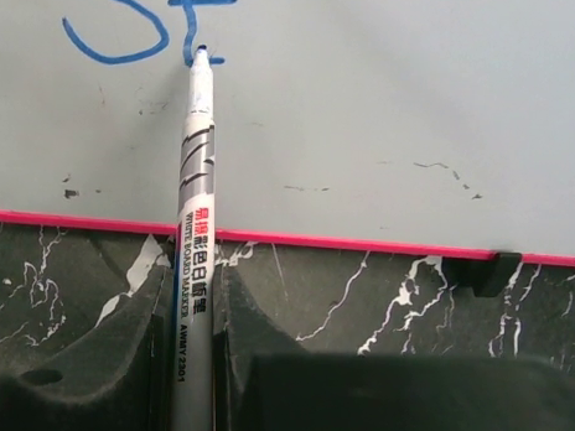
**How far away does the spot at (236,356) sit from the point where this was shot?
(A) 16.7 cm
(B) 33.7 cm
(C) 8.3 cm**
C

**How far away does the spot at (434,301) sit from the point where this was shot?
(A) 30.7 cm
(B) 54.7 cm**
A

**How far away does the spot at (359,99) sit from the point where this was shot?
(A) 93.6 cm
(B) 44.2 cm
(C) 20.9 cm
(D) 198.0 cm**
C

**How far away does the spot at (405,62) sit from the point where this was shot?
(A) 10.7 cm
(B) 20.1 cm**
B

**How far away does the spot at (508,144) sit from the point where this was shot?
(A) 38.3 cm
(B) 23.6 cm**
B

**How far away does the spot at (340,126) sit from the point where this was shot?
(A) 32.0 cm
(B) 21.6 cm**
B

